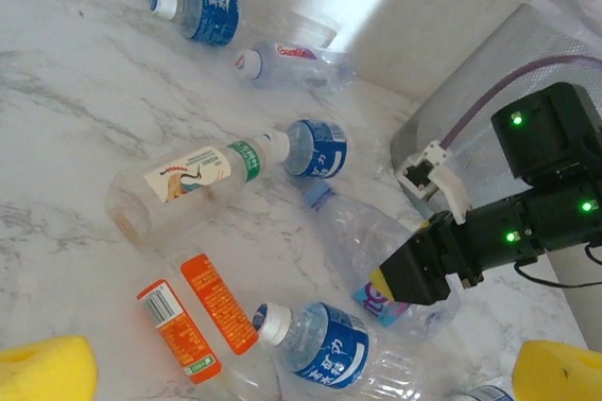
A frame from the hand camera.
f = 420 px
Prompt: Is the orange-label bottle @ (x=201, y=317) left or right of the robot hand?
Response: My answer: left.

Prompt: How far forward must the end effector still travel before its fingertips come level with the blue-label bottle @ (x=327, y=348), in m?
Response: 0.169 metres along the approach axis.

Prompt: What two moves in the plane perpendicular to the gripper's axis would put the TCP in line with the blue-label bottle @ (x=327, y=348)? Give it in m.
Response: Shift 0.017 metres right and 0.167 metres down.

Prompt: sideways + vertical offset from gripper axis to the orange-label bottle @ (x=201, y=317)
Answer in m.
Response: It's 0.071 metres left and 0.118 metres down.

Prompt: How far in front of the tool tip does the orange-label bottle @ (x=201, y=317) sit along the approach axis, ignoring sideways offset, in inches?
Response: 5.8 inches or so.

